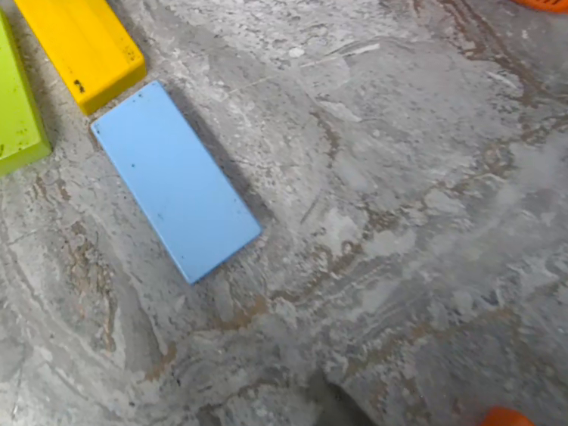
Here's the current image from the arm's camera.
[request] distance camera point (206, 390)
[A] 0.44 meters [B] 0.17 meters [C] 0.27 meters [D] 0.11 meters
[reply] B
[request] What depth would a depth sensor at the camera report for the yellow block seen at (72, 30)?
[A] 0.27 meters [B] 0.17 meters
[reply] B
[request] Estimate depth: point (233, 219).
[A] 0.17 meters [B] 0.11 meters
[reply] A
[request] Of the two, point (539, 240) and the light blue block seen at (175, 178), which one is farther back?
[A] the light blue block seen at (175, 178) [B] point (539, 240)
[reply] B
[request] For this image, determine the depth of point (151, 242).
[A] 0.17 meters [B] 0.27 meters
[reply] A
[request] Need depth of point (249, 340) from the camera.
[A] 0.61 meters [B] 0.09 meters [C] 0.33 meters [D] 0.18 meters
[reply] D
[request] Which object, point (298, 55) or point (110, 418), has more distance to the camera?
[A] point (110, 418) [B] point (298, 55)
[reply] B
